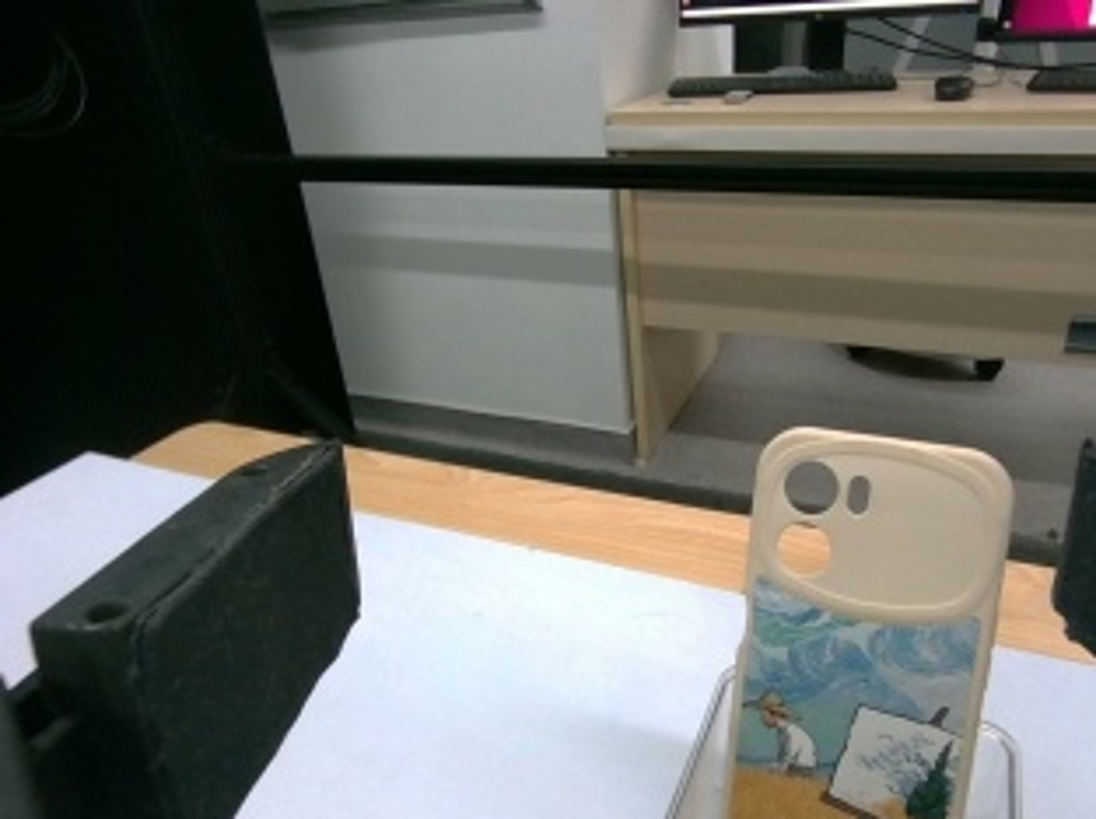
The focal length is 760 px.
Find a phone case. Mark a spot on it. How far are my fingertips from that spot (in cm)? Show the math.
Where the fingertips would meet: pixel (699, 462), depth ≈ 11.2 cm
Phone case: pixel (870, 645), depth ≈ 25.0 cm
Forward = object depth − fingertip depth = 25.0 − 11.2 = 13.8 cm
Right of the fingertips ≈ 6.7 cm
Down from the fingertips ≈ 6.9 cm
Straight-line distance = √(forward² + right² + down²) = √(13.8² + 6.7² + 6.9²) = 16.8 cm
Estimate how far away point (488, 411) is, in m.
1.80
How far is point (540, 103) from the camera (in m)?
1.38
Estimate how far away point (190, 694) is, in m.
0.06
